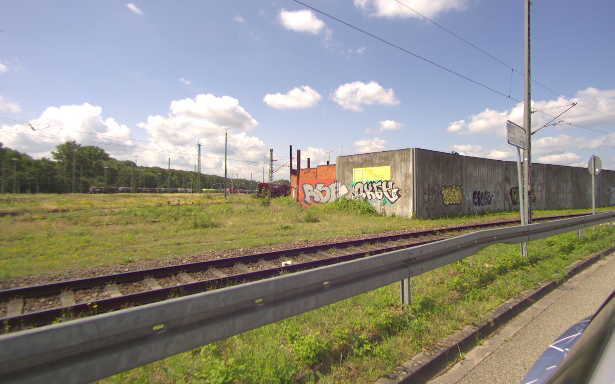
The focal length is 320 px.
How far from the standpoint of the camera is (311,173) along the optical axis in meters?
25.3

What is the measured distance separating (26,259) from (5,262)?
37 cm

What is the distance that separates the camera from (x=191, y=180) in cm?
6217

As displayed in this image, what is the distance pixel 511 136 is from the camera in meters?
5.98

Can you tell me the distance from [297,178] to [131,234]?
17.0m

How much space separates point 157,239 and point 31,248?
3.18 m

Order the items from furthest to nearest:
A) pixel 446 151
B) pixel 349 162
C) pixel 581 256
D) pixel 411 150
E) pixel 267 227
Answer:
pixel 349 162 > pixel 446 151 > pixel 411 150 > pixel 267 227 > pixel 581 256

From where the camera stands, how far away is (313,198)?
2512 centimetres

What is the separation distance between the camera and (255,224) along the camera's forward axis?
13.9m

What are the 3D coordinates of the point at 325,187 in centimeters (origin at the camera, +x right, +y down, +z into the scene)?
(133, -32, 2396)

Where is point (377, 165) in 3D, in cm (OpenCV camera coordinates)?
(445, -162, 2027)

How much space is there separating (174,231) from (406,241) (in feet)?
27.7

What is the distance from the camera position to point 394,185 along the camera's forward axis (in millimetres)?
19289

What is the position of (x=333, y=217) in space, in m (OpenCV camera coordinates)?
(1.39, 1.32, 17.22)

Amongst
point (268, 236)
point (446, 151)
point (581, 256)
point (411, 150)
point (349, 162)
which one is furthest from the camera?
point (349, 162)

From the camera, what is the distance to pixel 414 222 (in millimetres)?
16633

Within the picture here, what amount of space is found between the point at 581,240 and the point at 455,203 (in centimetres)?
1331

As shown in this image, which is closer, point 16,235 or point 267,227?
point 16,235

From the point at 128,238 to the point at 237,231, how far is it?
12.3 ft

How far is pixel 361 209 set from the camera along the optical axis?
66.4 ft

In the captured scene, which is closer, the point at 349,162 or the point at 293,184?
the point at 349,162

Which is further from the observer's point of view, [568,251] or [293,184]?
[293,184]

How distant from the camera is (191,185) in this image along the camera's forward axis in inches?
2448
